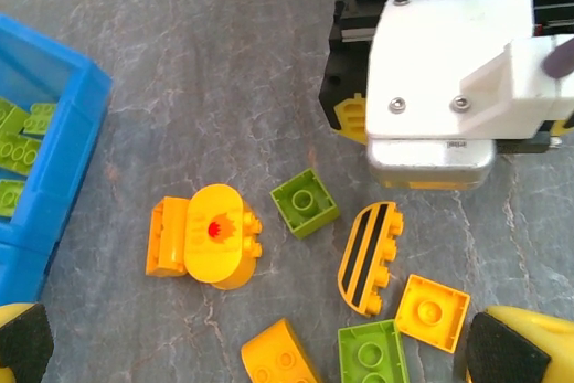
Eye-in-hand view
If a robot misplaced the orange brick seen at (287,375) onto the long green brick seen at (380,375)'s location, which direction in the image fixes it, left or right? left
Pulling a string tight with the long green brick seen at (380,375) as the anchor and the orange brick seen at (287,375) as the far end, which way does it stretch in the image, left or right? left
